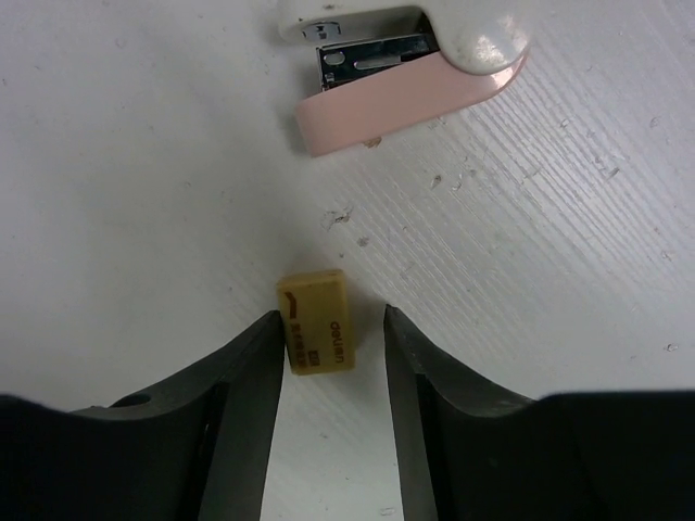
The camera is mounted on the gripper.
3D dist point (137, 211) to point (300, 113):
7 cm.
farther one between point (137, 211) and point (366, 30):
Point (137, 211).
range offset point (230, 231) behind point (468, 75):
4 cm.
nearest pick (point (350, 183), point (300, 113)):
Point (300, 113).
